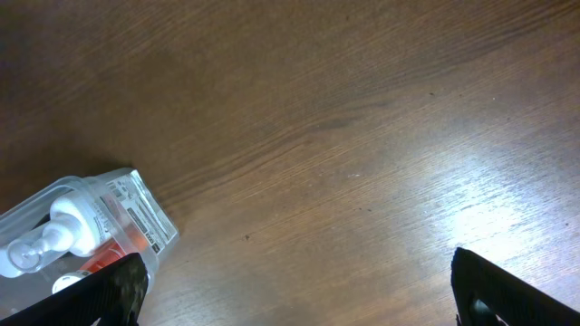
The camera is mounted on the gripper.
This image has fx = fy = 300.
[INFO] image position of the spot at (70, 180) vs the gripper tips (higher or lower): Higher
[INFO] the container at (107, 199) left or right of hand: Left
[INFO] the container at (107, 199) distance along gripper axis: 16.7 centimetres
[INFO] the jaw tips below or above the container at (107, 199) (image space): Below
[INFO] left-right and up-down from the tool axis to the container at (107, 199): 17.4 centimetres to the left; 7.8 centimetres down
